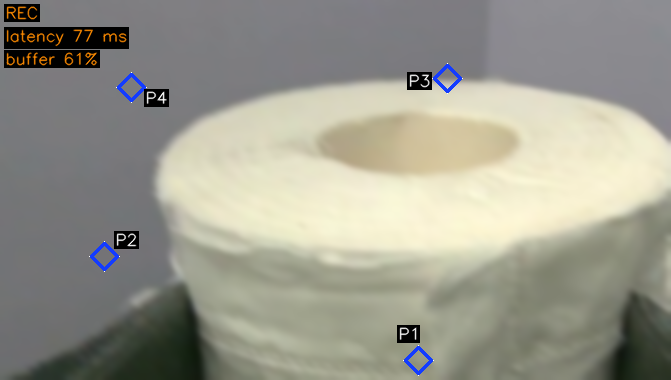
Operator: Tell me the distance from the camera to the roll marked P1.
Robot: About 12.1cm.
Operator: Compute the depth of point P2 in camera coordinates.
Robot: About 53.3cm.
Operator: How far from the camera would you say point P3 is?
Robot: About 74.8cm.
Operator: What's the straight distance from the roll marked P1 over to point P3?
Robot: About 64.7cm.
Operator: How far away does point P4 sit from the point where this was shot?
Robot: About 52.4cm.
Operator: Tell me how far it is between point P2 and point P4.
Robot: About 10.6cm.
